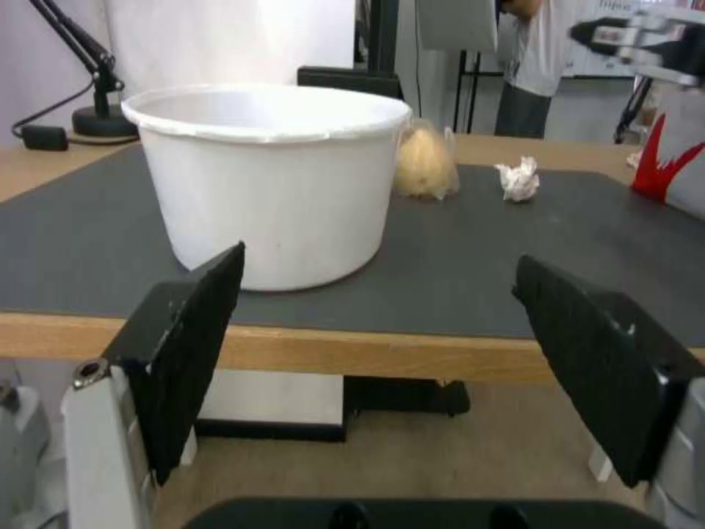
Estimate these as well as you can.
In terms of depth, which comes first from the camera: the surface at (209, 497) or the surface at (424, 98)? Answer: The surface at (209, 497)
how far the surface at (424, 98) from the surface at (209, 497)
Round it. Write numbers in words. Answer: One hundred three inches
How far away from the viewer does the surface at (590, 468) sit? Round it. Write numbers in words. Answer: Forty-five inches
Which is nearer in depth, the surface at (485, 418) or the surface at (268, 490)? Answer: The surface at (268, 490)
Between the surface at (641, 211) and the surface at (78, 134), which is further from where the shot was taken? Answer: The surface at (78, 134)
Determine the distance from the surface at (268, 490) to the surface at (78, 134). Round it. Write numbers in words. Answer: Thirty-three inches
